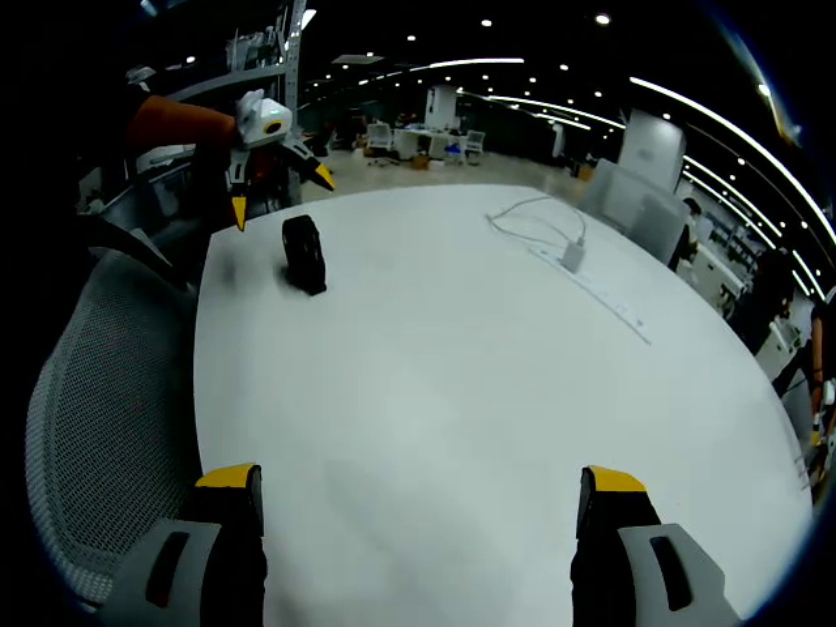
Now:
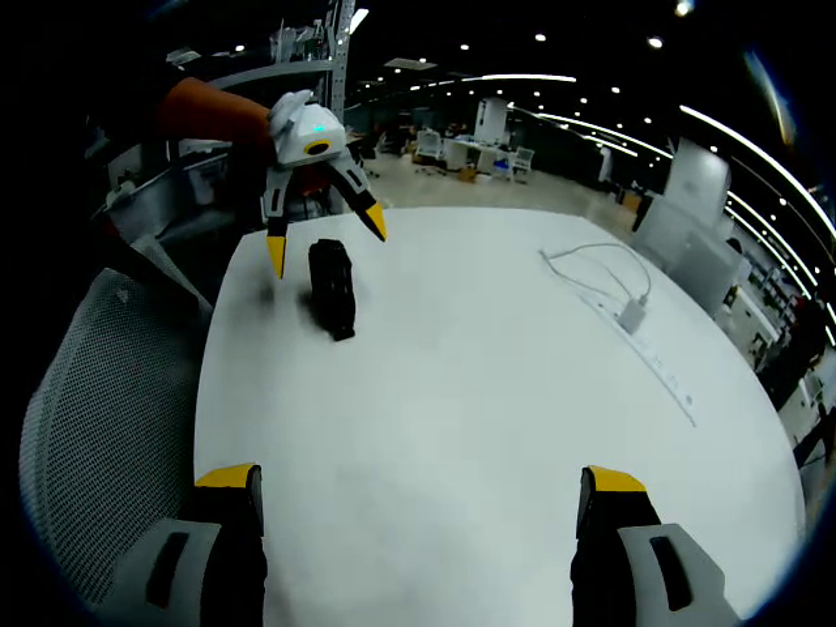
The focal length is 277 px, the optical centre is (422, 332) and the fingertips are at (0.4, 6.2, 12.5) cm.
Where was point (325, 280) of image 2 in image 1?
[299, 243]
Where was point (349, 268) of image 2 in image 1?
[317, 235]
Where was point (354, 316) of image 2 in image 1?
[325, 275]
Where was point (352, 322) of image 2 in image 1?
[323, 280]
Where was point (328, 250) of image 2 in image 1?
[298, 223]
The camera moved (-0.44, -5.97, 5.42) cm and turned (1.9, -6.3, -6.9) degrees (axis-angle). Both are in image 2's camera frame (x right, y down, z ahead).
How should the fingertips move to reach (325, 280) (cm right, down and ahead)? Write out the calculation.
In image 1: (299, 243)
Lens distortion: too large to triangulate
Depth ~ 28.0 cm
Right of the camera ~ -10.3 cm
Down from the camera ~ -5.6 cm
Offset = (right, down, depth) - fingertips = (-10.3, -5.6, 28.0) - (0.4, 6.2, 12.5) = (-10.7, -11.8, 15.5) cm
Is that point where the fingertips would close? no
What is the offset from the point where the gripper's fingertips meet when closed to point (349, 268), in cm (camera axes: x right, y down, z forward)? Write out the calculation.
In image 1: (317, 235)
Lens distortion: too large to triangulate
Depth ~ 29.4 cm
Right of the camera ~ -8.1 cm
Down from the camera ~ -7.1 cm
Offset = (right, down, depth) - fingertips = (-8.1, -7.1, 29.4) - (0.4, 6.2, 12.5) = (-8.5, -13.3, 16.9) cm
Is that point where the fingertips would close? no
